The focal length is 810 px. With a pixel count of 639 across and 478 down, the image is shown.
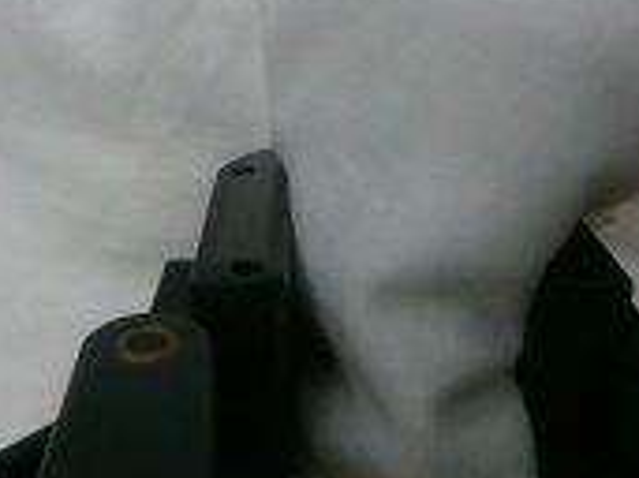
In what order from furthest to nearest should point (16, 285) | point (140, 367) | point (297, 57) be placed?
point (16, 285)
point (297, 57)
point (140, 367)

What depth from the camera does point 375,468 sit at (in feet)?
0.260

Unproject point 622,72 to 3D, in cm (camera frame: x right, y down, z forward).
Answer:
(2.6, -1.4, 6.9)

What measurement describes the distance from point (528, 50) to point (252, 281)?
3.2cm

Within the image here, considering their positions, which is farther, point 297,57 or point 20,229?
point 20,229

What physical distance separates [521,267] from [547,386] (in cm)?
1.3

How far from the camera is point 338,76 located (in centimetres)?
8.4

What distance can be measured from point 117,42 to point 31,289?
0.038 m

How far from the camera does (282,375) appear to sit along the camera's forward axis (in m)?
0.078

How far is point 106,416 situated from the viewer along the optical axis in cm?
6.3

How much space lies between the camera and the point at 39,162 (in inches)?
4.90

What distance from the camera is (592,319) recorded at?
0.258 feet

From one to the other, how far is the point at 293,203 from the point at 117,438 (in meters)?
0.038

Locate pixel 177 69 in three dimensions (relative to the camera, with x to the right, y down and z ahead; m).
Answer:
(-0.020, -0.024, 0.113)

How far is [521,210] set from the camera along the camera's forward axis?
7.4cm

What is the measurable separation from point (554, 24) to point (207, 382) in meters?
0.042

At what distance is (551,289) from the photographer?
7.9 centimetres

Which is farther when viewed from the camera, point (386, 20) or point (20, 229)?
point (20, 229)

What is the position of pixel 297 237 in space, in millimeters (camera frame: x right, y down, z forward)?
(-3, 0, 89)

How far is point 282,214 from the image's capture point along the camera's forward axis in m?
0.089

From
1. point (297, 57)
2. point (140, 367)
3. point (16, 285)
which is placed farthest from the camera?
point (16, 285)

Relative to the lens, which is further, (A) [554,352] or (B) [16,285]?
(B) [16,285]

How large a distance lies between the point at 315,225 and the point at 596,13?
0.035 meters
